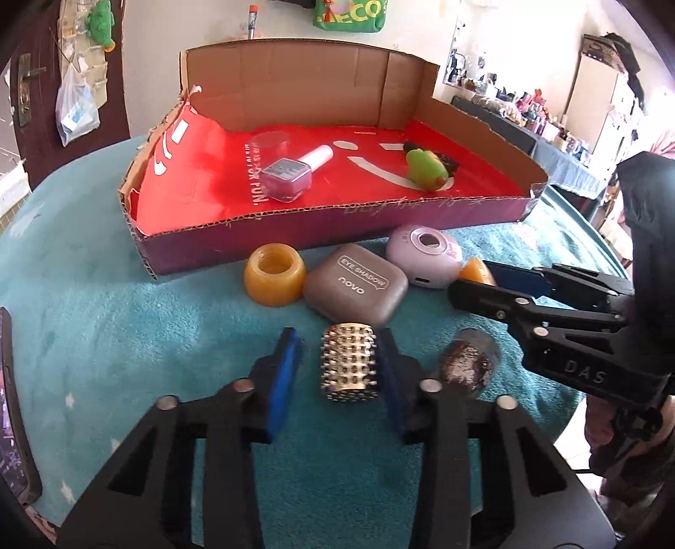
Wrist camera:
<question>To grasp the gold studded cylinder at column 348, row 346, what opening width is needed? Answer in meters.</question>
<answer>Roughly 0.022m.</answer>
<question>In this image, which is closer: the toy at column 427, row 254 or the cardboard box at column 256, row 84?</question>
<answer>The toy.</answer>
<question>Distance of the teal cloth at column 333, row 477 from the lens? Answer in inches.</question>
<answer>Roughly 3.2in.</answer>
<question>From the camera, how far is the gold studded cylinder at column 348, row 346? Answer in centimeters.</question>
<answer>Roughly 10.6cm.</answer>
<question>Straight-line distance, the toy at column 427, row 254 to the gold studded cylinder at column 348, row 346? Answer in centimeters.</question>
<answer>Roughly 7.8cm.</answer>
